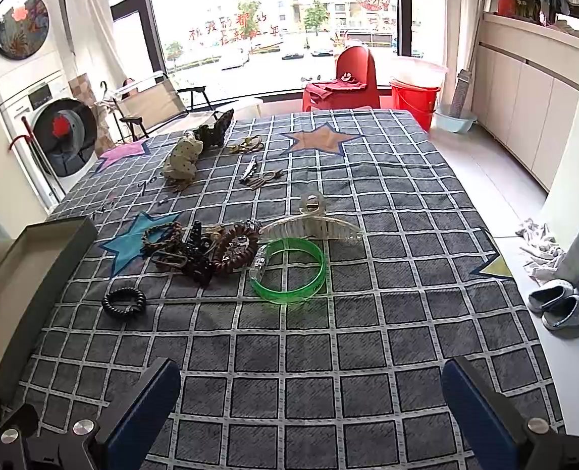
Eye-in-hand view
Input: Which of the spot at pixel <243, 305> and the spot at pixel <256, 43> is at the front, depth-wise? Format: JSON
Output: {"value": "spot at pixel <243, 305>"}
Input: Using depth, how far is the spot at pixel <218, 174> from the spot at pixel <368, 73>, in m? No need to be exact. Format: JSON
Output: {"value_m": 1.50}
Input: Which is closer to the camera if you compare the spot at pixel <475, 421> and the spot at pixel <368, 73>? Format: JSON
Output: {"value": "spot at pixel <475, 421>"}
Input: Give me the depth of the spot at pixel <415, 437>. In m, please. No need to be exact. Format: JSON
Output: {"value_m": 0.17}
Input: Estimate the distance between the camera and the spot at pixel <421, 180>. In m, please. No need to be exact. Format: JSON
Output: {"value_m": 0.41}
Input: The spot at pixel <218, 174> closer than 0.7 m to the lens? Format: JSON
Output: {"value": true}
